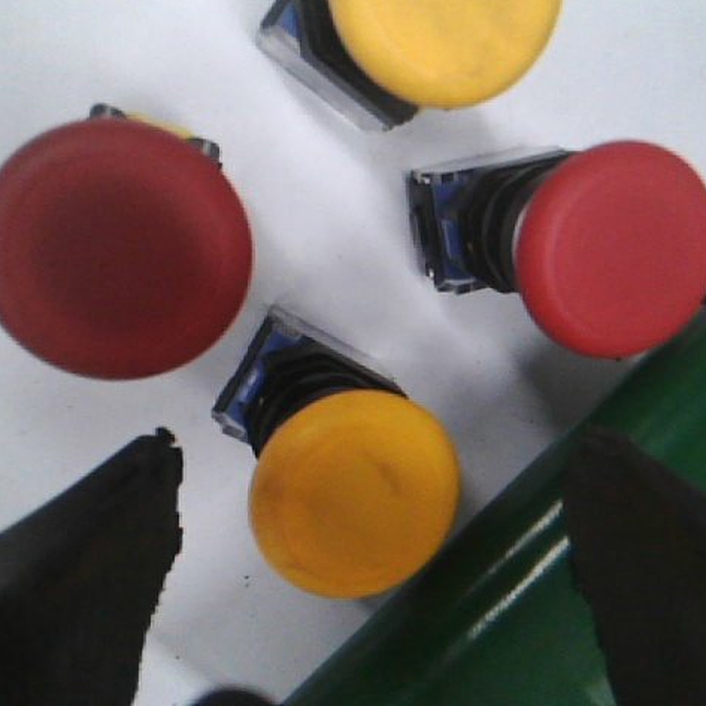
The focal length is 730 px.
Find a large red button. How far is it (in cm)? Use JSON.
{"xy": [114, 248], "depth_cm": 10.5}
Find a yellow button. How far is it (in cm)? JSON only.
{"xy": [351, 493], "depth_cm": 12.8}
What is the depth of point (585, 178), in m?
0.125
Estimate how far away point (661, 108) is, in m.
0.211
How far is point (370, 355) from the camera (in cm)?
20.2
